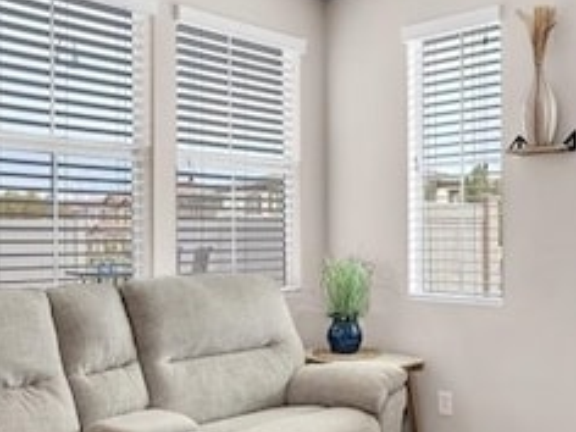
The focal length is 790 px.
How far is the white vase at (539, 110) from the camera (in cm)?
372.7
